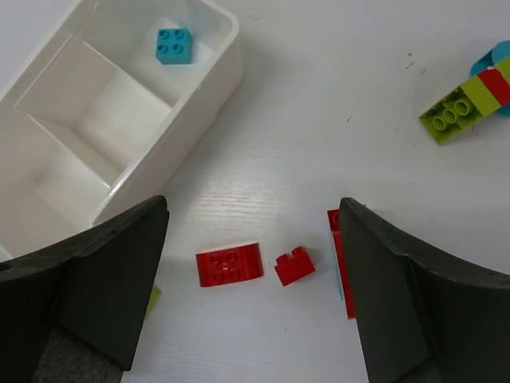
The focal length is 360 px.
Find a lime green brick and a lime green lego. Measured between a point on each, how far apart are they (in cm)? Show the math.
Lime green brick: pixel (507, 65), depth: about 29.0 cm
Lime green lego: pixel (470, 102), depth: about 28.4 cm
Offset in the image plane: about 4.6 cm
Depth offset = 29.0 - 28.4 = 0.6 cm
Total distance = sqrt(offset in the image plane^2 + depth offset^2) = sqrt(4.6^2 + 0.6^2) = 4.6 cm
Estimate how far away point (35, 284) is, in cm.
6.7
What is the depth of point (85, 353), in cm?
8.5
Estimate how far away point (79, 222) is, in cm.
37.7
